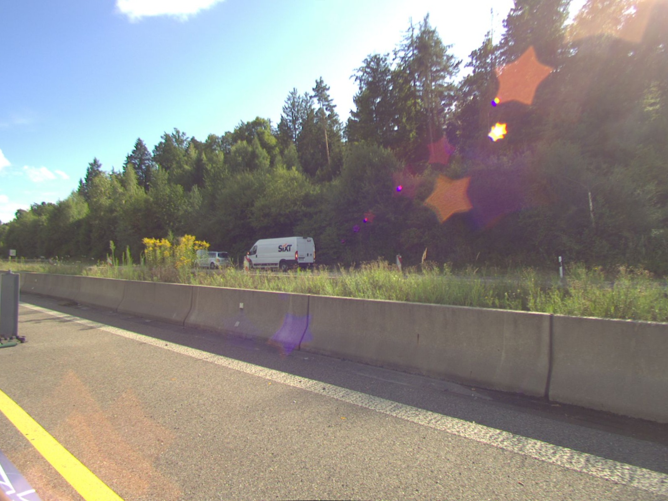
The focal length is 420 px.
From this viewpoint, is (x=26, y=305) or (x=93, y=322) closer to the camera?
(x=93, y=322)

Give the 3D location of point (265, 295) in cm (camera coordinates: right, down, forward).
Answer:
(-121, 76, 726)

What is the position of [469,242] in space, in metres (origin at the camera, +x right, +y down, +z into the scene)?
(8.95, -0.51, 27.91)

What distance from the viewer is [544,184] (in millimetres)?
25349

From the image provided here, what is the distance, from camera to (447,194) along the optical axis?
98.1ft

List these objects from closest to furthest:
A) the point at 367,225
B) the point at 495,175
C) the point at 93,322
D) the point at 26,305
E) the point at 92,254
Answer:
the point at 93,322
the point at 26,305
the point at 495,175
the point at 367,225
the point at 92,254

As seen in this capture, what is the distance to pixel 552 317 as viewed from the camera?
170 inches

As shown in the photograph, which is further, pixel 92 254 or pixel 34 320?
pixel 92 254

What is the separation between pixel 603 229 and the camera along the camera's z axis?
2304 centimetres

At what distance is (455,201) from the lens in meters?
29.7

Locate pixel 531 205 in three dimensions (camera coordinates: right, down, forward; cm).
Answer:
(1203, -266, 2577)

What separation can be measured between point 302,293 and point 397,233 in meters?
25.0

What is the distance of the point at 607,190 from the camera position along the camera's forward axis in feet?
77.9

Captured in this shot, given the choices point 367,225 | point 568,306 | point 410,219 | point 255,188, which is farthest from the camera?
point 255,188

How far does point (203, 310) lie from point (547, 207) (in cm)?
2299

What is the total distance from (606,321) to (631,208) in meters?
23.7

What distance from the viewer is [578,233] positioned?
80.4ft

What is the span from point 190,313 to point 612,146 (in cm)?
4956

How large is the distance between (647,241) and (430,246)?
11953mm

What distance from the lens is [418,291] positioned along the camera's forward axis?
610 centimetres

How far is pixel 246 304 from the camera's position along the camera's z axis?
24.9ft

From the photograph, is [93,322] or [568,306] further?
[93,322]

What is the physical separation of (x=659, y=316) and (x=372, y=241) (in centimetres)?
2984
